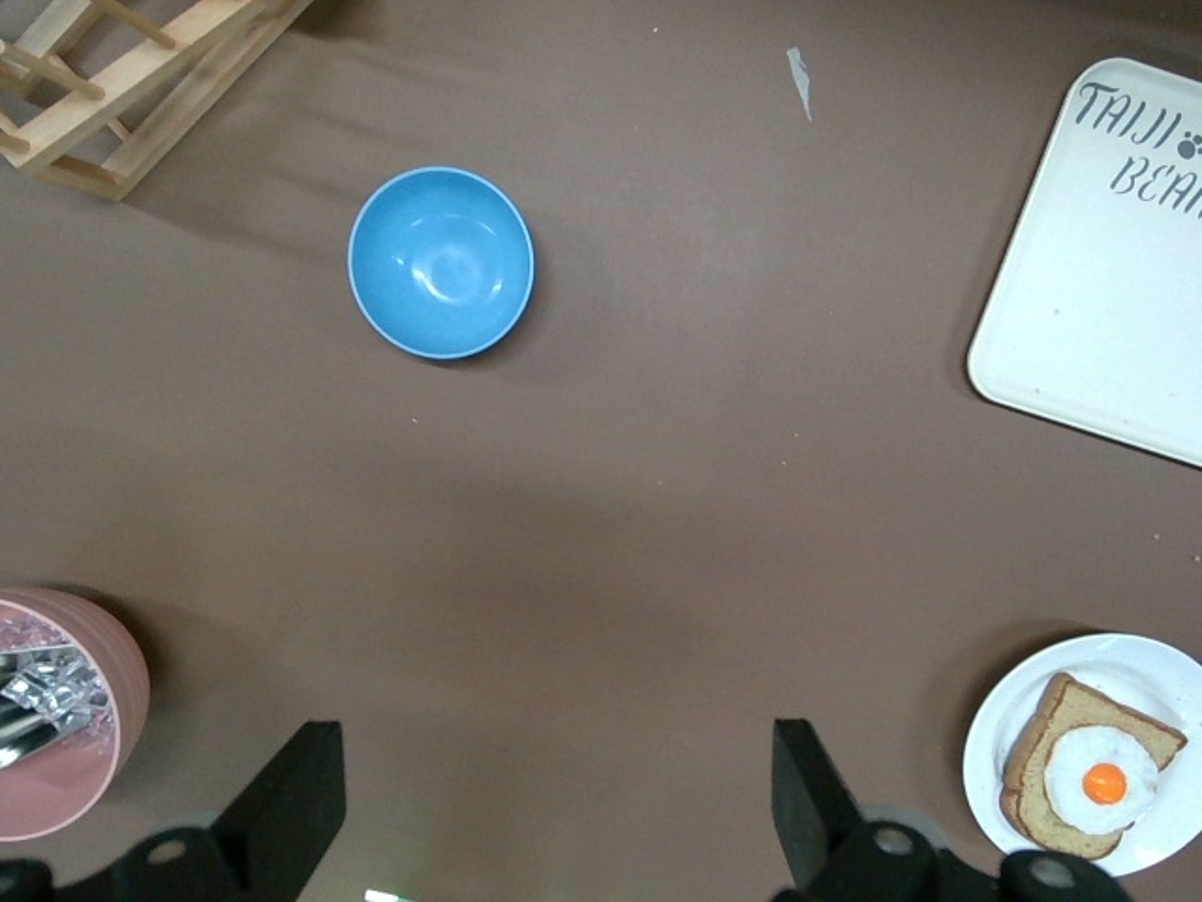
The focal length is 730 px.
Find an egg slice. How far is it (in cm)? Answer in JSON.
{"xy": [1099, 778], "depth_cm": 58.1}
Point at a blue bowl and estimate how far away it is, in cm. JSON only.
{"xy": [440, 254], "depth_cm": 55.3}
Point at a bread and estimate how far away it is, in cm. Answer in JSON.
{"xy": [1065, 705], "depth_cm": 57.5}
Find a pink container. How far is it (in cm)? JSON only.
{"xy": [47, 790], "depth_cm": 58.7}
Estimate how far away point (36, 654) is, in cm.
58.7
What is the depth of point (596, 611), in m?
0.61
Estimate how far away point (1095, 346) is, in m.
0.57
